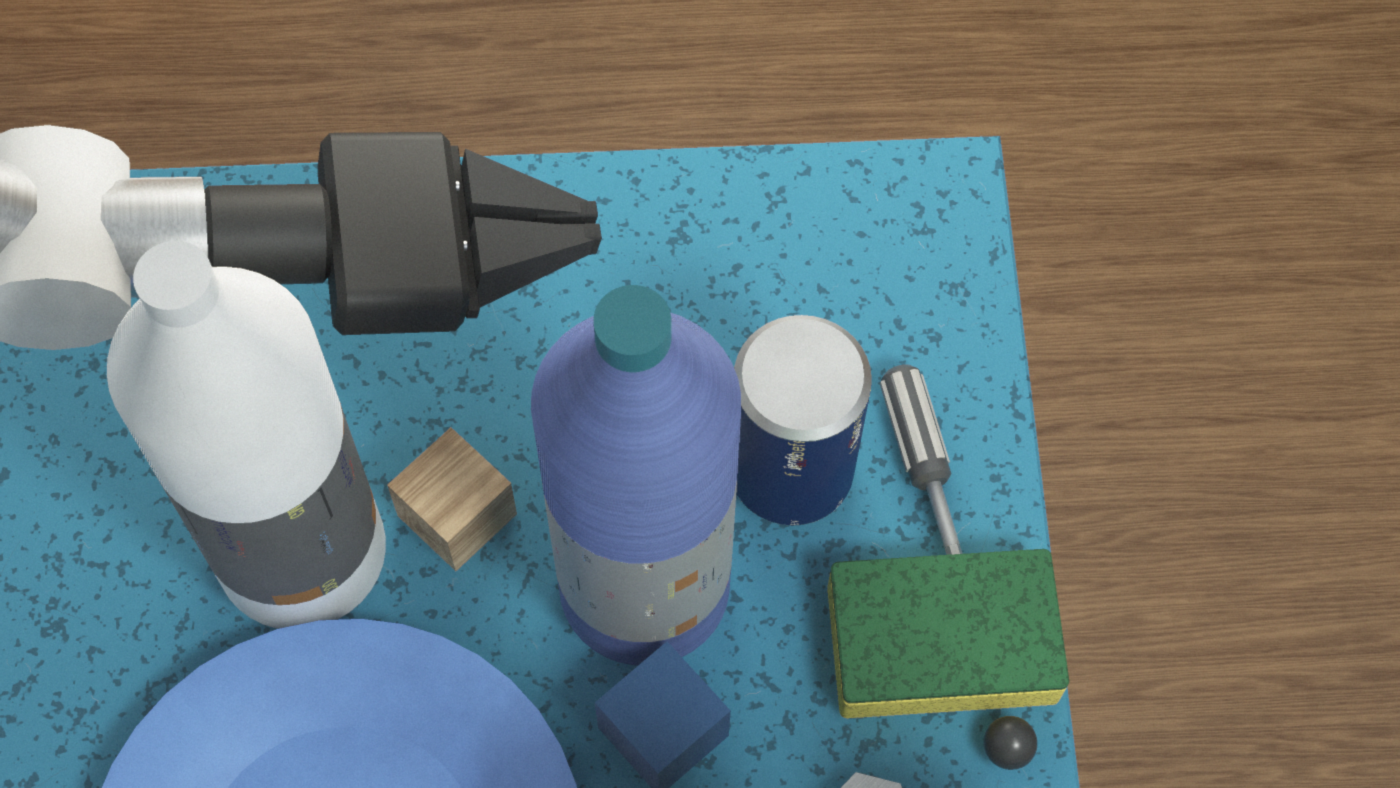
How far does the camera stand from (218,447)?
0.893 m

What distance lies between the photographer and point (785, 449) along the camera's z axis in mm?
1036

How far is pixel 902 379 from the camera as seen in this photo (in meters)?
1.143

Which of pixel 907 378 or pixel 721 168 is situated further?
pixel 721 168

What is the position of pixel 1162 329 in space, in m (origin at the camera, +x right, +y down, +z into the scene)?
(0.444, -0.062, 2.085)

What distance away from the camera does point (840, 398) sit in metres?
1.029

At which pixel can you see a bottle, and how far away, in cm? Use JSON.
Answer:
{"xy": [247, 436], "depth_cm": 89.4}

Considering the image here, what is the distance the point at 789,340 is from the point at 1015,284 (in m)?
0.201

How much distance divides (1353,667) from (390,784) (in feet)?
3.769

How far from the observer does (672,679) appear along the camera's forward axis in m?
1.051

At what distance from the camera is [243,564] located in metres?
1.018

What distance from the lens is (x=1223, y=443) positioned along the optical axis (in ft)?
6.684

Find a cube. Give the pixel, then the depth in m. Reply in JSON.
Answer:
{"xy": [663, 718], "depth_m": 1.043}

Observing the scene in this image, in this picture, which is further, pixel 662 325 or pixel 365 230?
pixel 365 230

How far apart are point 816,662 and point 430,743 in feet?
0.649

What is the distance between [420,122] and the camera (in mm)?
2171

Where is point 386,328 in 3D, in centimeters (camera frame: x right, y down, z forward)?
(-15.1, -3.1, 104.5)

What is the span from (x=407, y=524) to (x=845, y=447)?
0.239 metres

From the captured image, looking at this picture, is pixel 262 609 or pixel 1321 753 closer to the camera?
pixel 262 609
